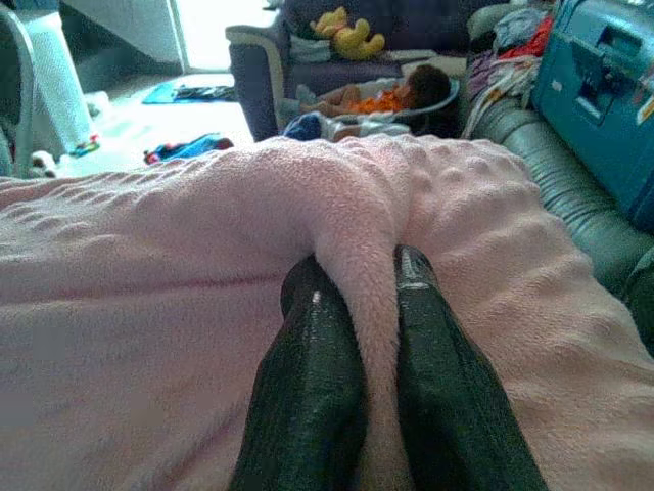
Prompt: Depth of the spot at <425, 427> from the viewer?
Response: 5.8 centimetres or so.

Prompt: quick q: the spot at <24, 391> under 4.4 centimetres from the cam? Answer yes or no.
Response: no

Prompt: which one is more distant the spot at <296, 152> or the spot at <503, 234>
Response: The spot at <503, 234> sits farther back.

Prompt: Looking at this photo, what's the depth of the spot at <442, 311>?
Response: I'd say 6.7 centimetres.

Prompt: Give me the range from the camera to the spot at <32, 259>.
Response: That's 11.6 centimetres.

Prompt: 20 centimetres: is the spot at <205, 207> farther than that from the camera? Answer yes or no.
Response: no

